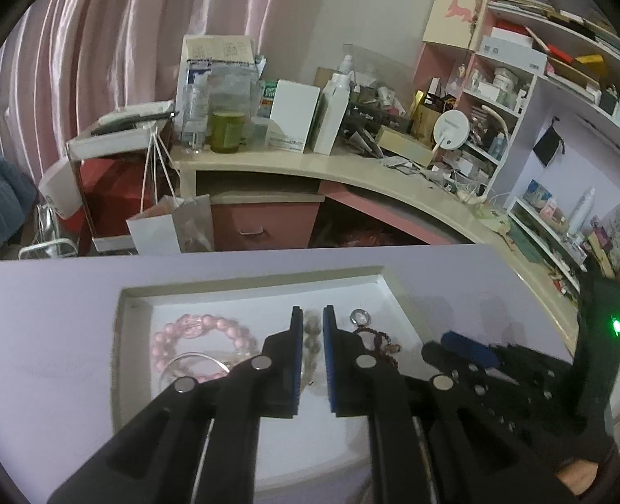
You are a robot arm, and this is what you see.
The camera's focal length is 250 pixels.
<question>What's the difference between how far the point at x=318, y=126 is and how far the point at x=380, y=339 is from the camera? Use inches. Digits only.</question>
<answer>15.2</answer>
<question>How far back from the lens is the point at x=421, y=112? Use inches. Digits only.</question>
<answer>33.7</answer>
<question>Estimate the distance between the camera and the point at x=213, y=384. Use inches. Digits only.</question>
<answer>2.7</answer>
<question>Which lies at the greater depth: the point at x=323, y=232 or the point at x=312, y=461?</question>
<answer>point at x=323, y=232</answer>
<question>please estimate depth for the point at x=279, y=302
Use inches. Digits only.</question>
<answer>10.0</answer>
